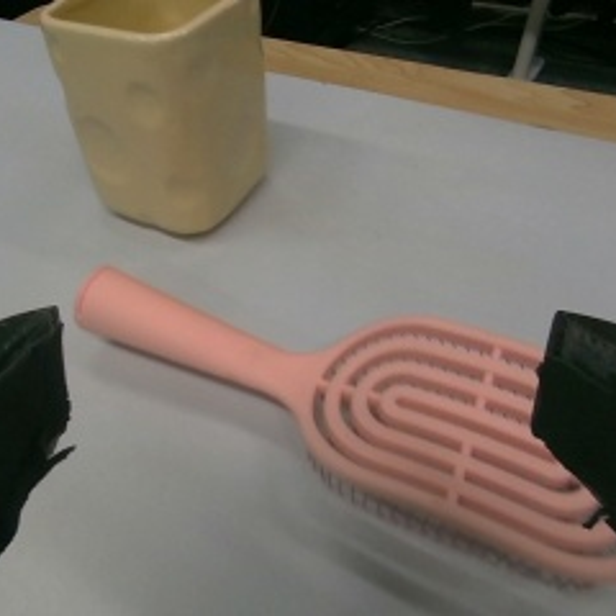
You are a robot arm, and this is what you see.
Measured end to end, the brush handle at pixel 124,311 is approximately 9.4 centimeters.
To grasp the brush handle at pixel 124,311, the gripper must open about 2.2 centimeters.
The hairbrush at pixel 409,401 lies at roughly 19.3 centimeters from the camera.
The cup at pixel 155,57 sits 22.6 centimeters from the camera.
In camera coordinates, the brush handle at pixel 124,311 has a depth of 23.2 centimeters.
